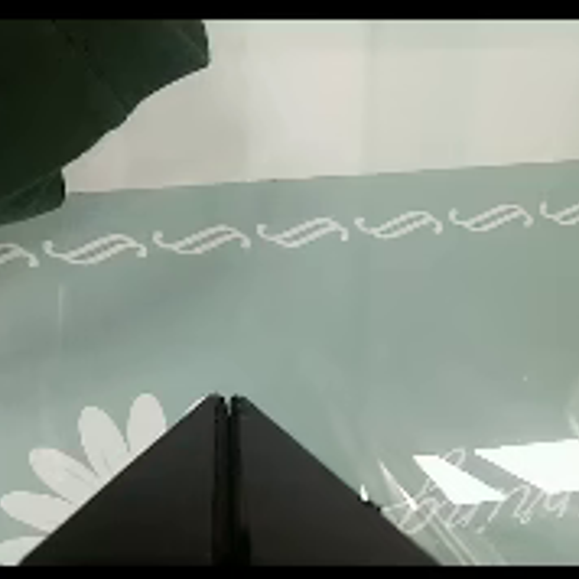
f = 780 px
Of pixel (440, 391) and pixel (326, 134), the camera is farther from pixel (440, 391).
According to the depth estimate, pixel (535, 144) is 27.9 centimeters from the camera.
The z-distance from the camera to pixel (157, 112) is 24.0 centimeters.
